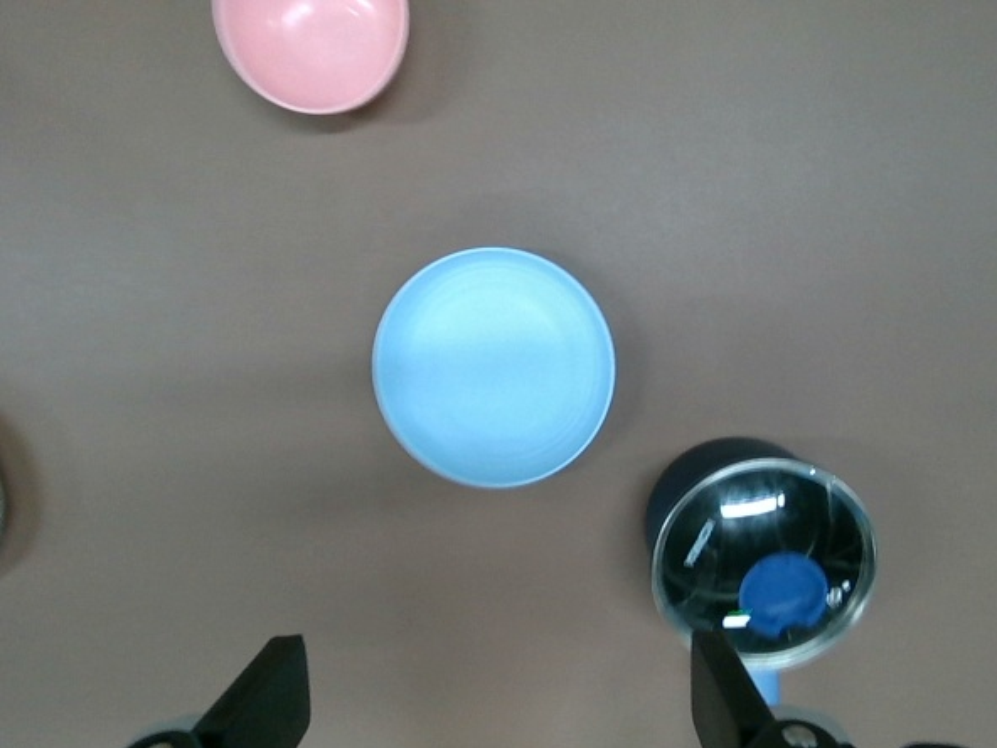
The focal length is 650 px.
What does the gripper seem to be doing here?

Possibly handling dishes on a table

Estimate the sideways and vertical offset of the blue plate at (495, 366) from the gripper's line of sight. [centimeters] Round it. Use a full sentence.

To point right at the blue plate at (495, 366), I need to shift 3 centimetres to the left and 5 centimetres up.

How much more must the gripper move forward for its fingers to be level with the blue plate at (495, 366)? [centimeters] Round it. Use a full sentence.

Along where the gripper points, the separation between its tips and the blue plate at (495, 366) is 40 centimetres.

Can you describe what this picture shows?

A view from above shows a light blue plate in the middle of a grey-brown surface, with a pink bowl at the top edge, a dark round container with a clear glassy top at the lower right, and two black gripper fingers at the bottom.

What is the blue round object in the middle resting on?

It is resting on a plain grey-brown surface.

